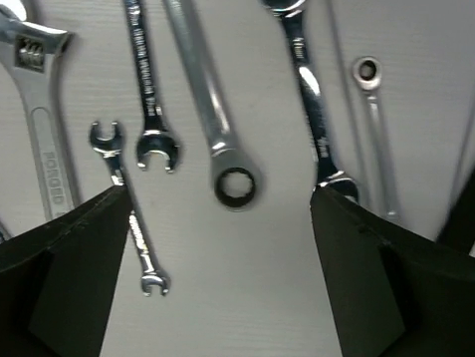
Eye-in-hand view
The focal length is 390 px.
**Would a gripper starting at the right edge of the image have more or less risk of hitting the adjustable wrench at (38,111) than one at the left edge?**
less

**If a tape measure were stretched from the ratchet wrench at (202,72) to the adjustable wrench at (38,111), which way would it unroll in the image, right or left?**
left

